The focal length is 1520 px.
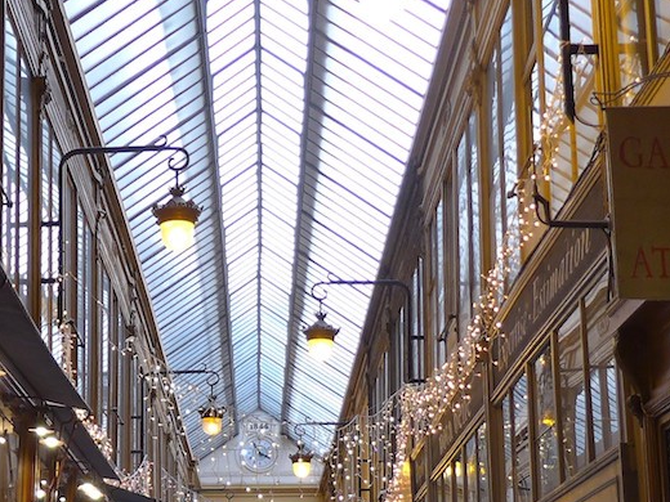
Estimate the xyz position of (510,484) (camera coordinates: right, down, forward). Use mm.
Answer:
(1492, 1985, 13166)

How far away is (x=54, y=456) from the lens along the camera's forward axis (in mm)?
14767

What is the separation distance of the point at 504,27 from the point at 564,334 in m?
3.44

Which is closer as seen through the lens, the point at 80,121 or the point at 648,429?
the point at 648,429

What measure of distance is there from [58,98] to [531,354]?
20.3 feet

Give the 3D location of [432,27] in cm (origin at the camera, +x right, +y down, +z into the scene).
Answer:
(103, -236, 1608)

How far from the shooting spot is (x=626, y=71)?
328 inches

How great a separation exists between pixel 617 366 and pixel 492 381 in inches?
204

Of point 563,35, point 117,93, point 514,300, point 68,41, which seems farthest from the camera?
point 117,93

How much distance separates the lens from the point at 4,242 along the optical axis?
38.3ft

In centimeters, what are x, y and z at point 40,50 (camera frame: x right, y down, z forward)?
(-274, -186, 1400)

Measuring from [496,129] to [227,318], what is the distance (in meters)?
21.6

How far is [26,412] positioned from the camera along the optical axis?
42.0ft

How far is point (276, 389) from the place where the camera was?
44.8m

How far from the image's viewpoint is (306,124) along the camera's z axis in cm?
2143

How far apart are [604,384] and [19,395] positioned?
16.7 feet

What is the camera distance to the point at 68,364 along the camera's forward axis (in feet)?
50.3

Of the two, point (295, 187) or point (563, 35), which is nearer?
point (563, 35)

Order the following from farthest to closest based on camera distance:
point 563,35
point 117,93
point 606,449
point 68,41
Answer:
point 117,93
point 68,41
point 606,449
point 563,35

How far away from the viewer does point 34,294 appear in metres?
13.2

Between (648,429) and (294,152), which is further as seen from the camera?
(294,152)

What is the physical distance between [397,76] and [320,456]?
2867 cm

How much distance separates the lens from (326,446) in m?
48.7
